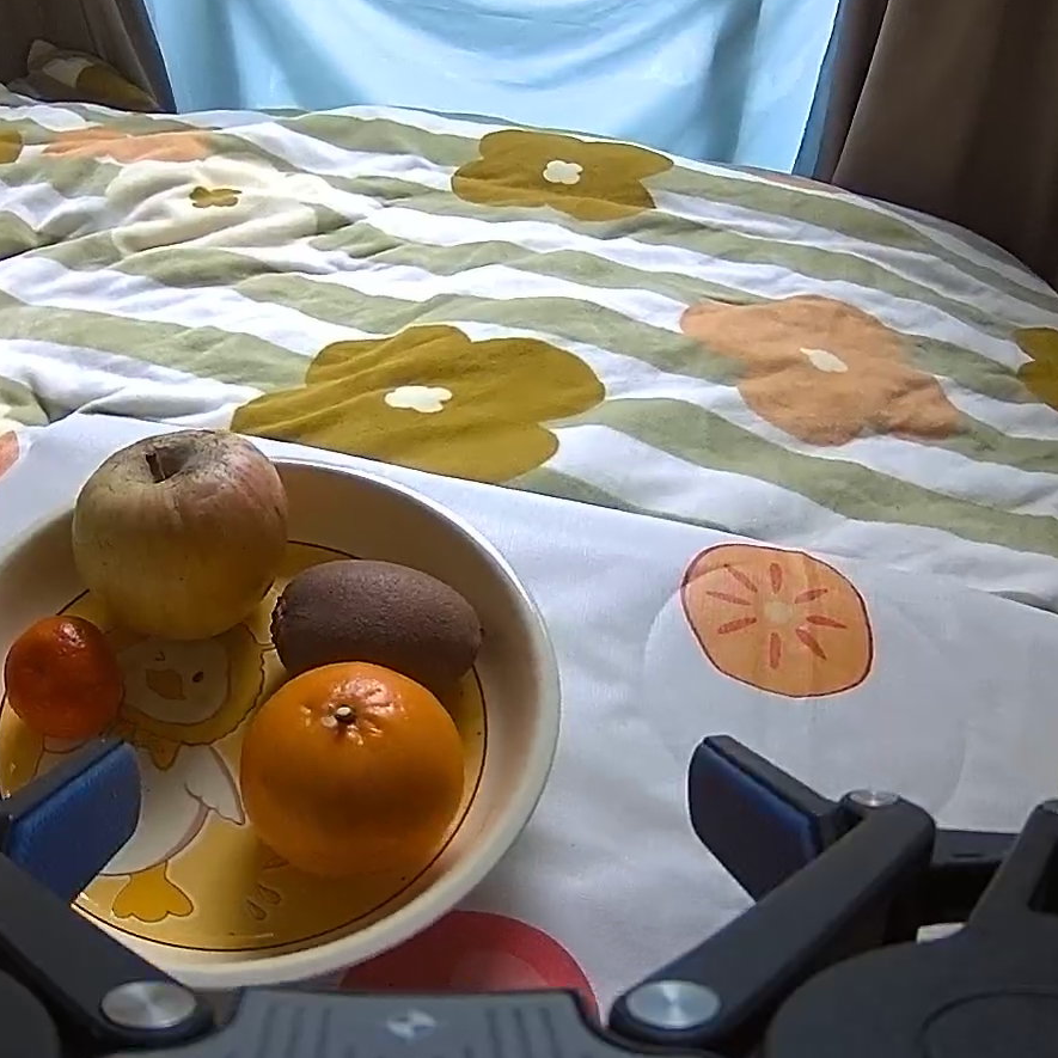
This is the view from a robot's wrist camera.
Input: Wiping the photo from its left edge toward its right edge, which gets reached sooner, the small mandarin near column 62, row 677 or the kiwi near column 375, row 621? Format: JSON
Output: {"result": "the small mandarin"}
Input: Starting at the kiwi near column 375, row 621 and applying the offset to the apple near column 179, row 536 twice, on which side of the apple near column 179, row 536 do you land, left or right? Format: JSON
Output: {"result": "left"}
